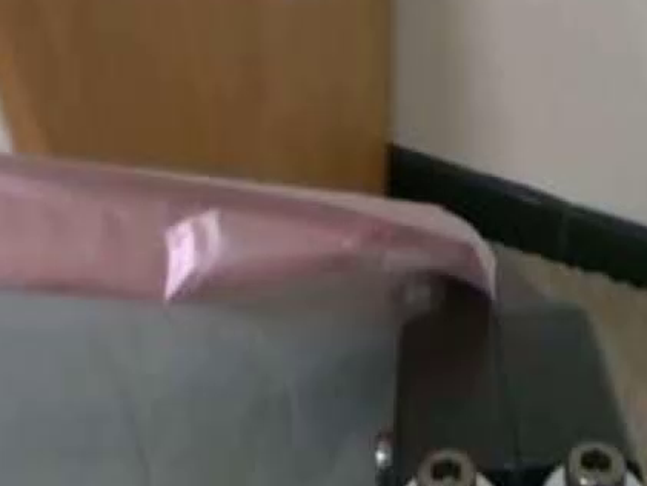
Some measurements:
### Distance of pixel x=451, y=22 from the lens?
56.9 cm

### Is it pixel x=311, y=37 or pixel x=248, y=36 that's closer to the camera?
pixel x=248, y=36

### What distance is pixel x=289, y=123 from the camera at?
42.1 cm

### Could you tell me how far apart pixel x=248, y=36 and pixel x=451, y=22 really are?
26.2 cm

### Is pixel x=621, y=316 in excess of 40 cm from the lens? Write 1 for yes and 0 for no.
1

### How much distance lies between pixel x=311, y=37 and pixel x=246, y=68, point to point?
7.7 cm

